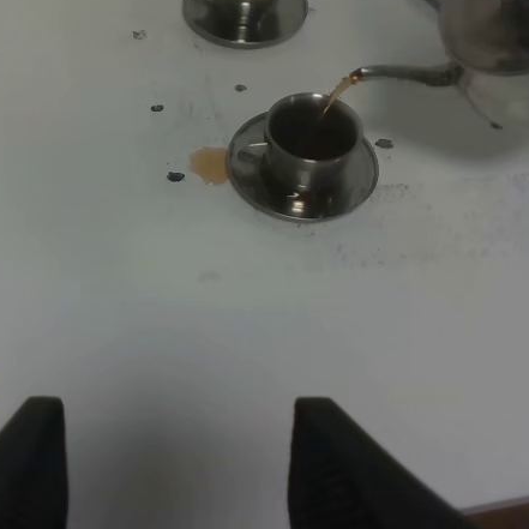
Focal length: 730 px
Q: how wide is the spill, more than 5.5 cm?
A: Nope
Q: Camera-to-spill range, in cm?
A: Approximately 46.1 cm
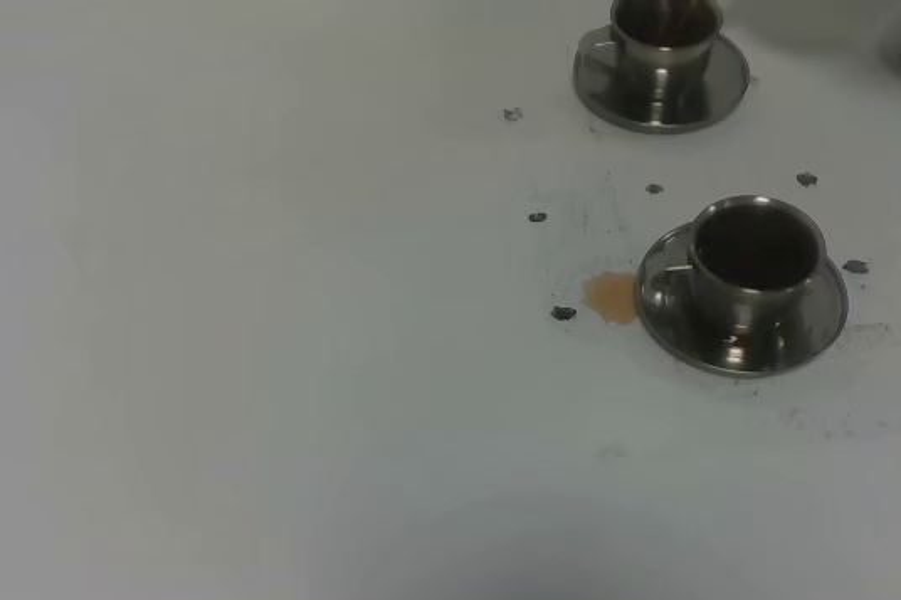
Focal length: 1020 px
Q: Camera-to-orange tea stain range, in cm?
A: Approximately 46.1 cm
